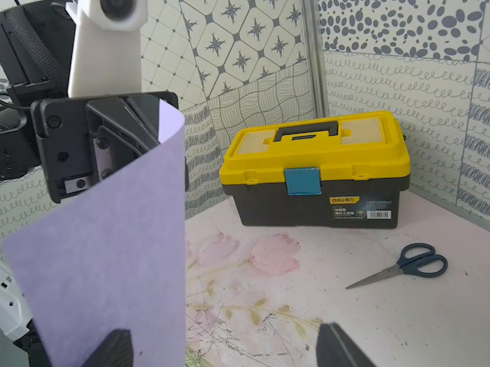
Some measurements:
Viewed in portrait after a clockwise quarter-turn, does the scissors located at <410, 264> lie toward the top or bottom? Bottom
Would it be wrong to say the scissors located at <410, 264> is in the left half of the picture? Yes
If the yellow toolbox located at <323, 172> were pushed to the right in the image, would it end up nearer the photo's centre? No
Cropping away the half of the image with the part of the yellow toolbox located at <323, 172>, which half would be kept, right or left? Left
